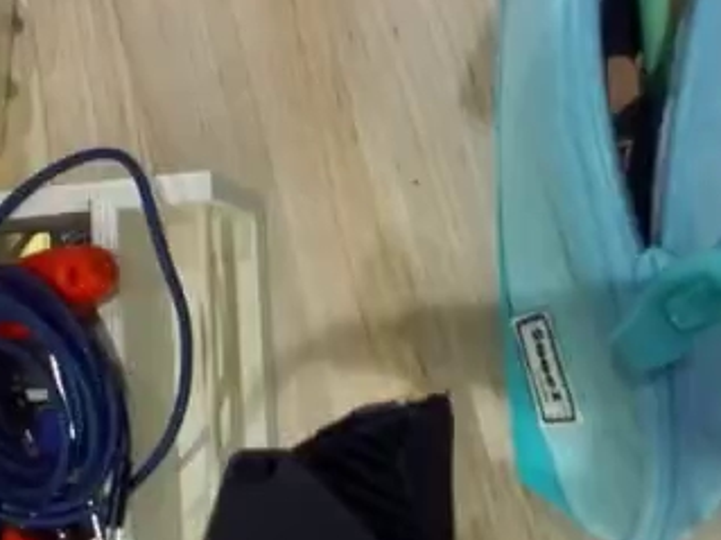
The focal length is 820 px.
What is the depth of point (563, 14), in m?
0.185
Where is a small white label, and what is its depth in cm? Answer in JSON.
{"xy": [550, 392], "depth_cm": 23.7}
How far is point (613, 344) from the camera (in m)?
0.192
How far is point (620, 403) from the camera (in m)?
0.205
